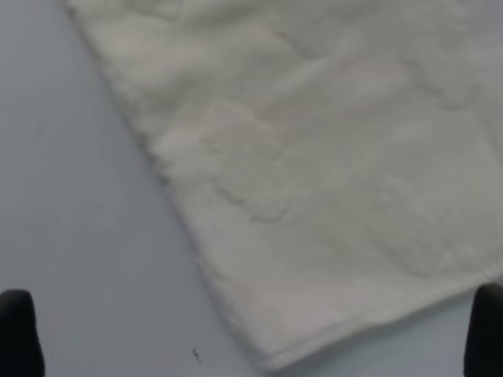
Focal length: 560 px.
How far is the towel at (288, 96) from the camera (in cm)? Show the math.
True size ≈ 13.4 cm
Edges: (154, 166), (462, 6)
Apparent size = √((462 − 154)² + (166 − 6)²) = 347 px
Depth = focal length × true size / apparent size = 560 × 13.4 / 347 = 21.6 cm
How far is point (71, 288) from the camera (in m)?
0.25
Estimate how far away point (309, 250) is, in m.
0.23
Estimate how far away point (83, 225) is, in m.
0.24
